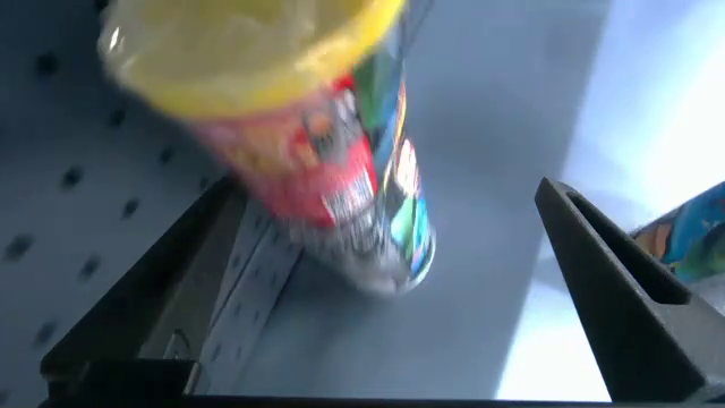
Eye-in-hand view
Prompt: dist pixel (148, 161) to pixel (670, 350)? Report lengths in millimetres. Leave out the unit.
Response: 162

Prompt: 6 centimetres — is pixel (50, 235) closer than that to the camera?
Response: No

